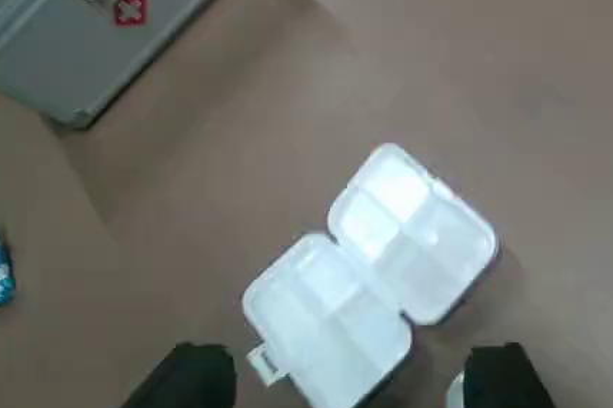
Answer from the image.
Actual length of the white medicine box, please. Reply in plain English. It's about 6.4 inches long.
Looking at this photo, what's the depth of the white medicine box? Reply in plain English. About 13.9 inches from the camera.
